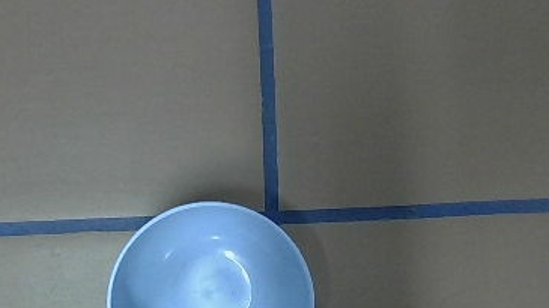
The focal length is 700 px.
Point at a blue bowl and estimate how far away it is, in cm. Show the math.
Location: (211, 287)
Edges: (107, 304), (313, 304)
Apparent size = 313 − 107 = 206 px
Real size ≈ 13.9 cm
Distance from the camera = focal length × real size ÷ apparent size = 700 × 13.9 ÷ 206 = 47.2 cm
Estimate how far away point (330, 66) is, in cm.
49.7
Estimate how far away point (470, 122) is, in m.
0.499
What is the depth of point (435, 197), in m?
0.504
